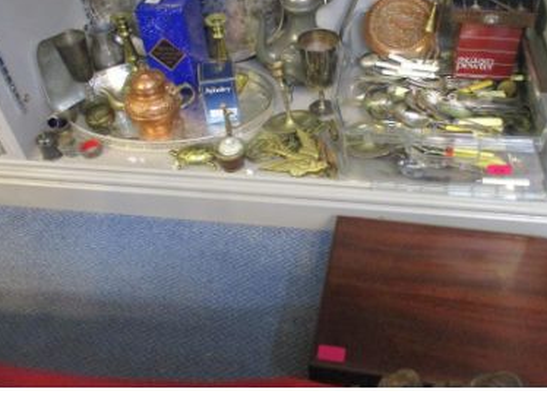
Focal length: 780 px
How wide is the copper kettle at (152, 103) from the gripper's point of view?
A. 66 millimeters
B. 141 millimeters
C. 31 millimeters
B. 141 millimeters
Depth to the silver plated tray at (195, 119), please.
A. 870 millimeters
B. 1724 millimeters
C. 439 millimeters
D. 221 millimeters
B. 1724 millimeters
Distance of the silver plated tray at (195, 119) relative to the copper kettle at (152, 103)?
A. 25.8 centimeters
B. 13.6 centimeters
B. 13.6 centimeters
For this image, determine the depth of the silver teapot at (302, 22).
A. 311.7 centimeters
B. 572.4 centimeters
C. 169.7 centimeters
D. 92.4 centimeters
C. 169.7 centimeters
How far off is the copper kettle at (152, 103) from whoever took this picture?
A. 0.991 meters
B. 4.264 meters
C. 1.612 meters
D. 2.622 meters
C. 1.612 meters
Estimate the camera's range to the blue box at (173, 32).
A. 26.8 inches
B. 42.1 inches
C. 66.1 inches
C. 66.1 inches
